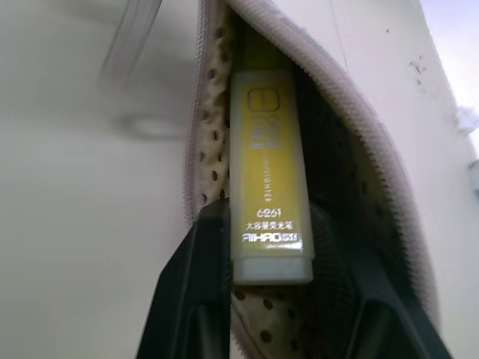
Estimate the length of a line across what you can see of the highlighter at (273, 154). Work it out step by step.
True span ≈ 2.2 cm
Edges: (231, 156), (302, 154)
Apparent span = sqrt((302 - 231)^2 + (156 - 154)^2) = 71 px
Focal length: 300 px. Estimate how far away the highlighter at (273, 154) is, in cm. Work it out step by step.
Distance = focal length * true span / apparent span = 300 * 2.2 / 71 = 9.3 cm
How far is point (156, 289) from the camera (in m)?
0.06
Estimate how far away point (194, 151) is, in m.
0.10
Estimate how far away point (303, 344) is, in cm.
8.3
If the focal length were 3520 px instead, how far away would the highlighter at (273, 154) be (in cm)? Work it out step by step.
Distance = focal length * true span / apparent span = 3520 * 2.2 / 71 = 109.1 cm
